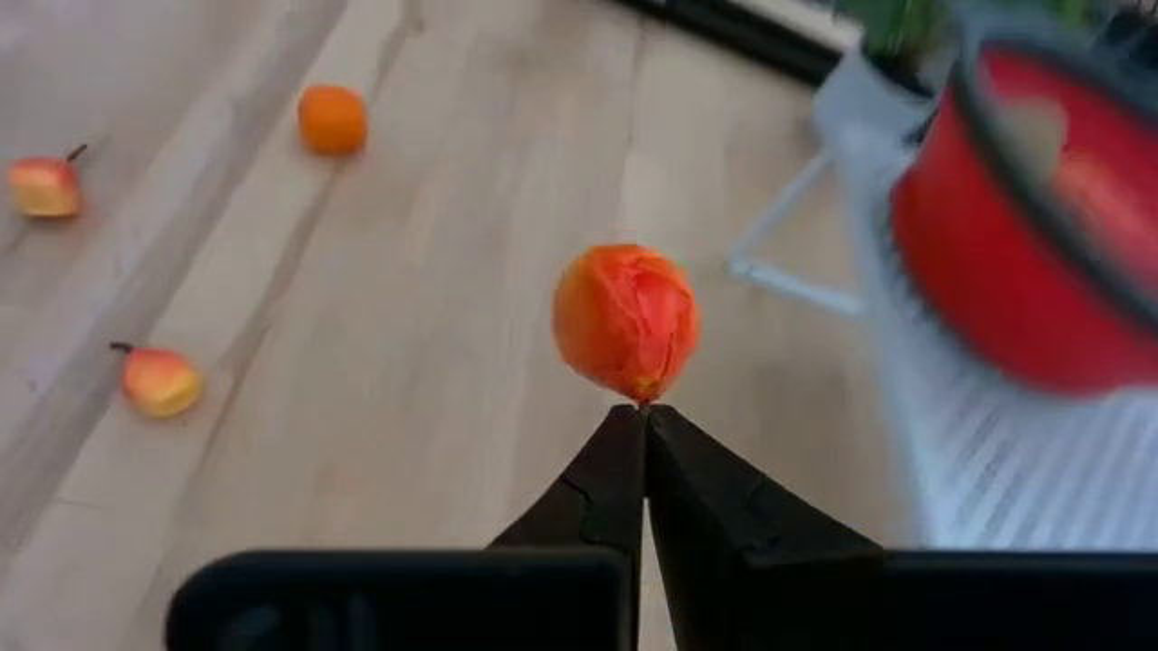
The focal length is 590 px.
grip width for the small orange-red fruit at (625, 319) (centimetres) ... 2.8
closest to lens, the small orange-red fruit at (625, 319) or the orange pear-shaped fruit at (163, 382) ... small orange-red fruit
